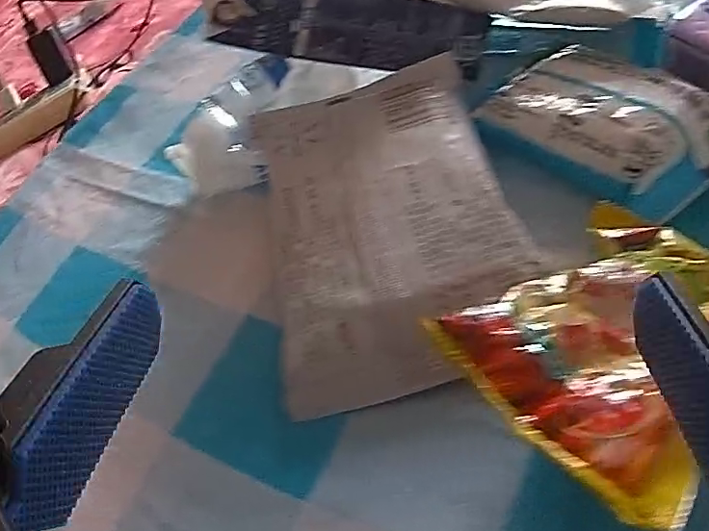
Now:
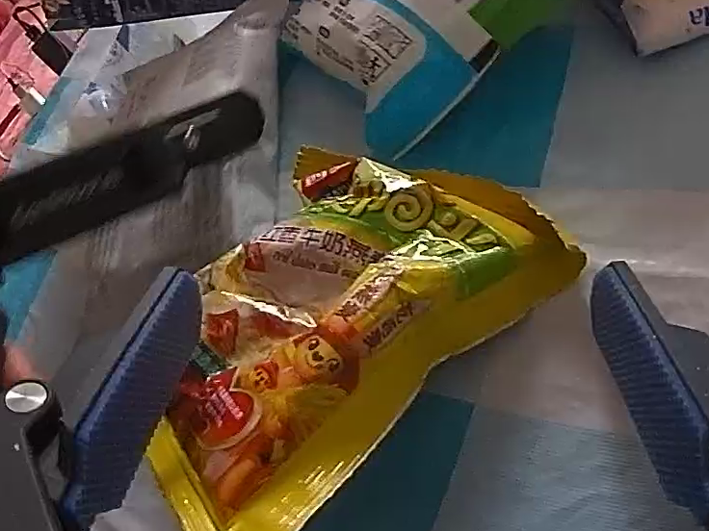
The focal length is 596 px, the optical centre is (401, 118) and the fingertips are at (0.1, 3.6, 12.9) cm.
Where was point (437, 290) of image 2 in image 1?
out of view
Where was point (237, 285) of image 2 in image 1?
[576, 304]
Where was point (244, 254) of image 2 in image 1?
[578, 280]
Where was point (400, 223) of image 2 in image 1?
[704, 285]
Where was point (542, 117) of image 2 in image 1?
out of view
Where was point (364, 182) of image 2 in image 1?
[670, 250]
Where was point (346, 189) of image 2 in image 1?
[648, 248]
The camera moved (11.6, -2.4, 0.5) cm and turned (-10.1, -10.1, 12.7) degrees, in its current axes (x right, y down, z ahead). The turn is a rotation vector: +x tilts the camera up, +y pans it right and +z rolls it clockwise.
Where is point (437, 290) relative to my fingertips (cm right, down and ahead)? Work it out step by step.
Same point in image 1: out of view, so can't triangulate
Estimated depth: about 11.5 cm
Right of the camera = (x - centre x) * depth / focal length = (437 - 401) * 11.5 / 596 = 0.7 cm
Down from the camera = (y - centre y) * depth / focal length = (290 - 118) * 11.5 / 596 = 3.3 cm
From the fingertips = (right, down, depth) - fingertips = (0.7, 3.3, 11.5) - (0.1, 3.6, 12.9) = (0.6, -0.3, -1.4) cm
Would closing now pinch that exact spot? yes
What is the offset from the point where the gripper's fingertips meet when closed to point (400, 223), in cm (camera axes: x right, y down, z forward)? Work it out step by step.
Same point in image 1: (704, 285)
Lens distortion: too large to triangulate
Estimated depth: about 12.9 cm
Right of the camera = (x - centre x) * depth / focal length = (400 - 401) * 12.9 / 596 = 0.0 cm
Down from the camera = (y - centre y) * depth / focal length = (223 - 118) * 12.9 / 596 = 2.3 cm
From the fingertips = (right, down, depth) - fingertips = (0.0, 2.3, 12.9) - (0.1, 3.6, 12.9) = (-0.1, -1.3, 0.0) cm
Would closing now pinch that exact spot? maybe
